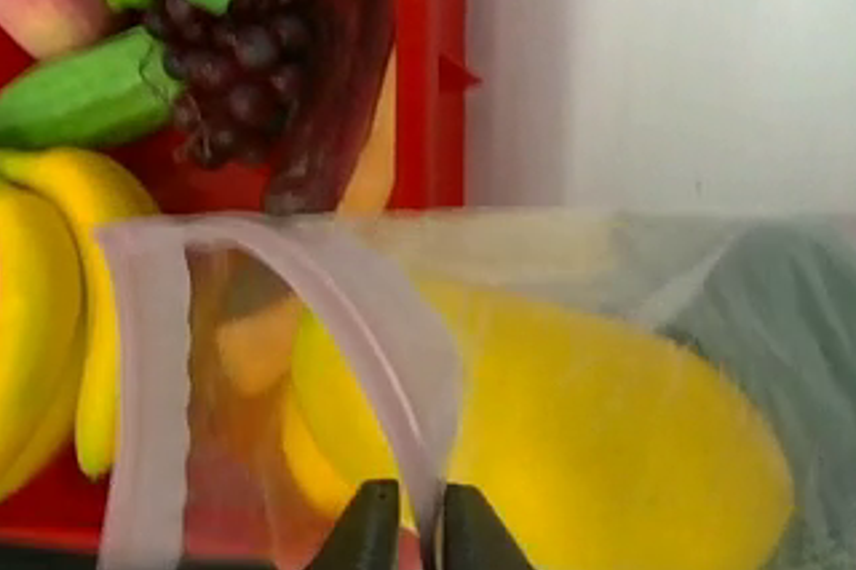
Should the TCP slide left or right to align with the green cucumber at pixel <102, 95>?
left
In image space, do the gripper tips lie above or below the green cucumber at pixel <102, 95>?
below
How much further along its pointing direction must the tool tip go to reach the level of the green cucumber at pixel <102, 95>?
~36.3cm
